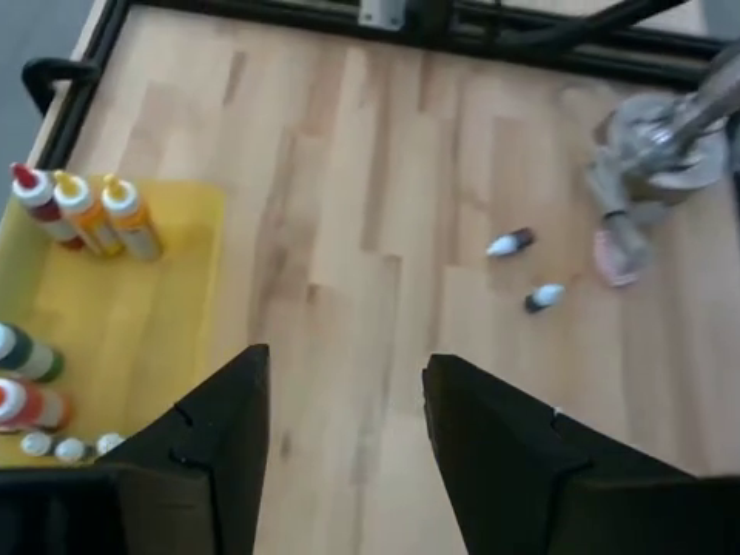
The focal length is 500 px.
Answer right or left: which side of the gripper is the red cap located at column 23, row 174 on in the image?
Left.
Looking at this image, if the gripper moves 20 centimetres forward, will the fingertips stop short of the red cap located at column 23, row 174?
Yep.
